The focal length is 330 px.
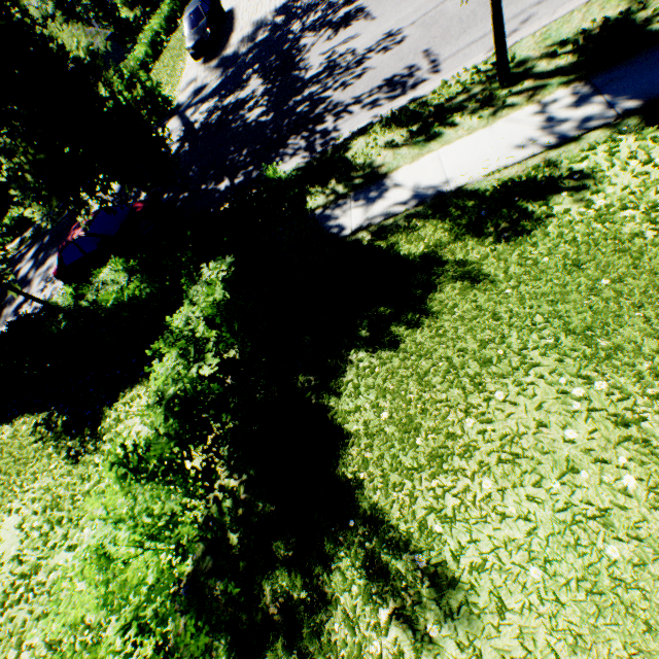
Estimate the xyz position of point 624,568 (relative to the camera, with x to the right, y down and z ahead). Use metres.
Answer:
(2.05, 1.66, 2.29)

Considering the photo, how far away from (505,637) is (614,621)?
0.72 m

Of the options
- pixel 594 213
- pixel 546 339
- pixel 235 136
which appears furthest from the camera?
pixel 235 136

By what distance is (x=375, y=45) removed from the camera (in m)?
9.36

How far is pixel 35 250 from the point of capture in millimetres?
20719

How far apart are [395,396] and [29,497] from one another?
8.01 m

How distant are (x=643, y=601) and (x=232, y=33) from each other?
25699mm

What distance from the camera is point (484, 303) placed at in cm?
400

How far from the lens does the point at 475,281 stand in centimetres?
422

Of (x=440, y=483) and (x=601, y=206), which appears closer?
(x=440, y=483)

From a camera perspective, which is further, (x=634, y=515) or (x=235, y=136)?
(x=235, y=136)

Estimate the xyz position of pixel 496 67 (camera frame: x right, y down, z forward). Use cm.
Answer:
(290, -454, 571)

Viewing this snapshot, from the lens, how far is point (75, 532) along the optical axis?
17.7ft

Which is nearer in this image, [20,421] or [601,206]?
[601,206]

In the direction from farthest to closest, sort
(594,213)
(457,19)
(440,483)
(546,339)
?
(457,19), (594,213), (546,339), (440,483)

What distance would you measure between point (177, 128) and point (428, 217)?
1658 centimetres

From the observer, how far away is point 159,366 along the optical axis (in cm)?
410

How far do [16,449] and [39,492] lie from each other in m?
2.74

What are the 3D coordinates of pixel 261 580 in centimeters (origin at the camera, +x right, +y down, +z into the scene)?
(-73, 266, 350)

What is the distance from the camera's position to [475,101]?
5930 mm

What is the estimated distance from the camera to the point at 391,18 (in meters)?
9.63

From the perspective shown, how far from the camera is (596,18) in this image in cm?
543

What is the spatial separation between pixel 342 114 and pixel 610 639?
10.0 m
